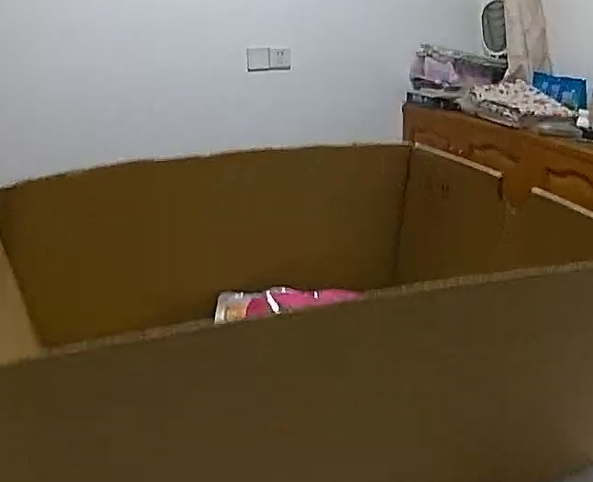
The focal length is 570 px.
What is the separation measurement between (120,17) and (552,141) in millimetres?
1477

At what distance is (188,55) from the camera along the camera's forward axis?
198.4 cm

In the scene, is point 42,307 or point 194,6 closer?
point 42,307

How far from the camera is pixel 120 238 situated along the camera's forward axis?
0.360 metres

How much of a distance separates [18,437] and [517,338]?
0.544 feet

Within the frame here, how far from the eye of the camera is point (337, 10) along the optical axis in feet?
6.987

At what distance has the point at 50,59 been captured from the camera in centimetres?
179.4

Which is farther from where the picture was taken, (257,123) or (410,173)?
(257,123)

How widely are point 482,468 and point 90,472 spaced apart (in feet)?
0.516

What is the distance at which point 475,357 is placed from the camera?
18.4cm

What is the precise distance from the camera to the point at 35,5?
5.608ft

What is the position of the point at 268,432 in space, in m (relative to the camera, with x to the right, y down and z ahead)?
(-0.008, 0.058, 0.164)

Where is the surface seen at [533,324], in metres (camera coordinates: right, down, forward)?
(0.085, 0.027, 0.189)

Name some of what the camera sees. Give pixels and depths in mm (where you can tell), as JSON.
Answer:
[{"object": "pink snack packet", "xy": [293, 303]}, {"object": "brown cardboard box", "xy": [284, 436], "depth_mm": 166}]

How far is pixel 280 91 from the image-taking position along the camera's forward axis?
216.1 cm

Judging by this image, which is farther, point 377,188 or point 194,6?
point 194,6

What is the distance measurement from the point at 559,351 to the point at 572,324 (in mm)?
13

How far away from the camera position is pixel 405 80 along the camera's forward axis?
233.4cm
